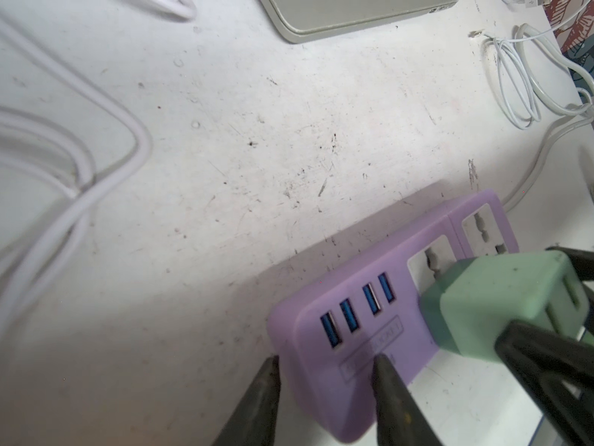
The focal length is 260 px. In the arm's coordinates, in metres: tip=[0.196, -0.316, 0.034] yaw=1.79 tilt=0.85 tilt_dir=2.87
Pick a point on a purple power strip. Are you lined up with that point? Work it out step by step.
Purple power strip: pixel (325, 363)
Going straight down, the gripper lands at: (323, 367)
Gap right in the image ≈ -0.002 m
Gap up in the image ≈ 0.002 m
Image right, in the arm's axes = (cos(yaw), sin(yaw)) = (cos(1.79), sin(1.79)) = (-0.217, 0.976)
Image up, in the arm's axes = (-sin(yaw), cos(yaw)) = (-0.976, -0.217)
Move = gap right × image right + gap up × image up = -0.002 × (-0.217, 0.976) + 0.002 × (-0.976, -0.217) = (-0.002, -0.002) m
Goal = tip + move = (0.196, -0.316) + (-0.002, -0.002) = (0.194, -0.318) m
Length of the move = √((-0.002)² + (-0.002)²) = 0.003 m
Lined up (within 0.02 m)? 0.003 < 0.02, so yes
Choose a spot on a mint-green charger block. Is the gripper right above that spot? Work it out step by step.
Mint-green charger block: pixel (489, 291)
Going straight down, the gripper lands at: (323, 367)
Gap right in the image ≈ 0.055 m
Gap up in the image ≈ 0.027 m
Image right, in the arm's axes = (cos(yaw), sin(yaw)) = (cos(1.79), sin(1.79)) = (-0.217, 0.976)
Image up, in the arm's axes = (-sin(yaw), cos(yaw)) = (-0.976, -0.217)
Move = gap right × image right + gap up × image up = 0.055 × (-0.217, 0.976) + 0.027 × (-0.976, -0.217) = (-0.038, 0.048) m
Goal = tip + move = (0.196, -0.316) + (-0.038, 0.048) = (0.158, -0.268) m
Length of the move = √((-0.038)² + 0.048²) = 0.061 m
Lined up (within 0.02 m)? 0.061 ≥ 0.02, so no
